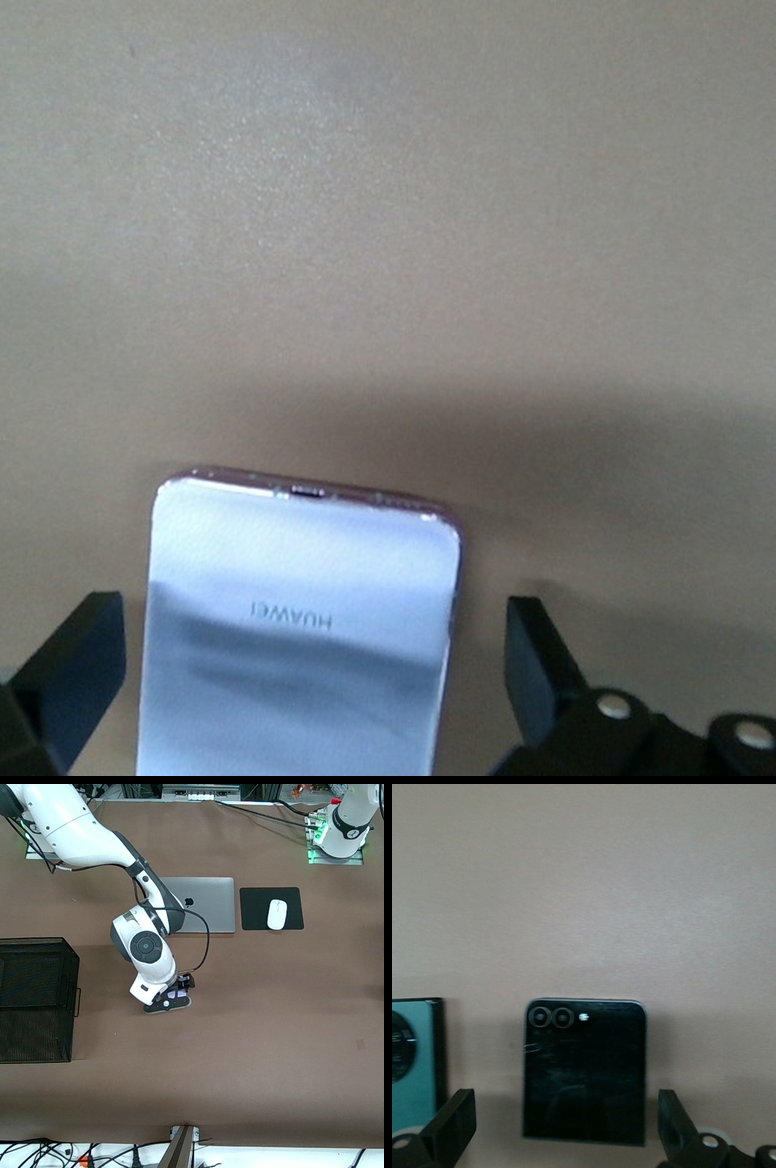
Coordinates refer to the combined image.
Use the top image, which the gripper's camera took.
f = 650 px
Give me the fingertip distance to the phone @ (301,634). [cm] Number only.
1.0
